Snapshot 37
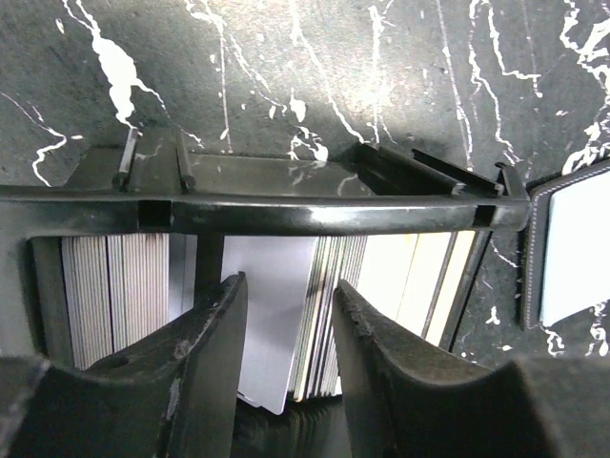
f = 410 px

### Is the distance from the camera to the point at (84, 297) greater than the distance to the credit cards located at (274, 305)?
No.

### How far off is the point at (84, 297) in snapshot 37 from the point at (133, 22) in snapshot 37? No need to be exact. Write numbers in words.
Four inches.

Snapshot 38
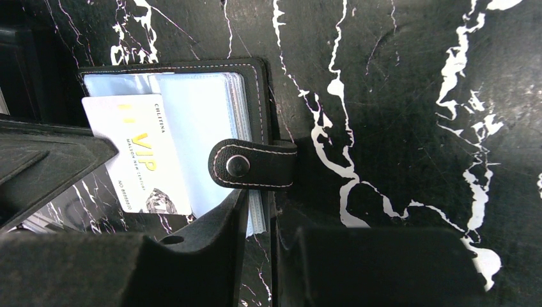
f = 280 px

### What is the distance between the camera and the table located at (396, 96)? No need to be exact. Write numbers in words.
Four inches.

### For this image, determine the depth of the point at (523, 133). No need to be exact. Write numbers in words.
Three inches.

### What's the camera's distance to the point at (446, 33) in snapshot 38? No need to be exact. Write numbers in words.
Three inches.

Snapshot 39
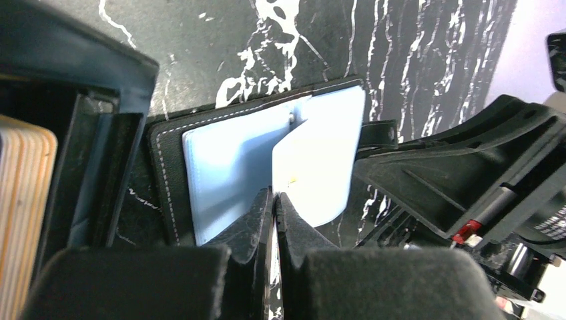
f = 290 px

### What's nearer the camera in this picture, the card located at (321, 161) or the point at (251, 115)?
The point at (251, 115).

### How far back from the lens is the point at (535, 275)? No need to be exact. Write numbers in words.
Twelve inches.

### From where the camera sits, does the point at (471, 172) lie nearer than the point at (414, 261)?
No.

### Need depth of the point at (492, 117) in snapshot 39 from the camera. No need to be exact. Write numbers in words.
Eight inches.

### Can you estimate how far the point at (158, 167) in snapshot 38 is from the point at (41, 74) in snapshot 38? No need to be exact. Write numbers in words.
Five inches.

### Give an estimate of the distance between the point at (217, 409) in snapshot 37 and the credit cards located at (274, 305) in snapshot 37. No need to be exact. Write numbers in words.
Two inches.

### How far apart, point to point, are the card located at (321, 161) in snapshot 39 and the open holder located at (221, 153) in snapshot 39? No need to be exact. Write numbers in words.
Three inches.

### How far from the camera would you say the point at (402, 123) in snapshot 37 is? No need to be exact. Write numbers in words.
Seven inches.

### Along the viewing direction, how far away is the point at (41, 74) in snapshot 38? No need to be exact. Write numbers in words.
Eight inches.

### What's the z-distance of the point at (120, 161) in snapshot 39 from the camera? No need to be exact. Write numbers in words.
Three inches.

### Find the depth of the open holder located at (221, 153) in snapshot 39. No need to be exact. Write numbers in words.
Six inches.

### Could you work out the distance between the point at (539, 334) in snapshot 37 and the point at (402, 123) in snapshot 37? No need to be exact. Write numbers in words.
Eight inches.

